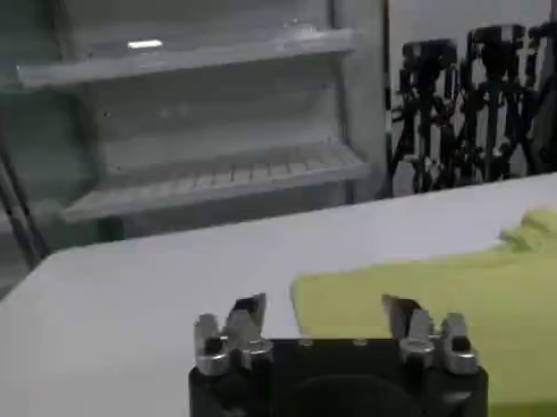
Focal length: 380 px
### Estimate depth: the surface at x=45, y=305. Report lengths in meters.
about 0.495 m

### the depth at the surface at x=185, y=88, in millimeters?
about 1344 mm

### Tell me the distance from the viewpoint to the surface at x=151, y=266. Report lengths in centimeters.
about 55.4 cm

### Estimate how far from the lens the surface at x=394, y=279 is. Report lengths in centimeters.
about 43.5 cm

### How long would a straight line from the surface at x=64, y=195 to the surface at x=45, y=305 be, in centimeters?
about 75.3 cm

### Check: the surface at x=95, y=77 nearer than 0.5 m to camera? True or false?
false

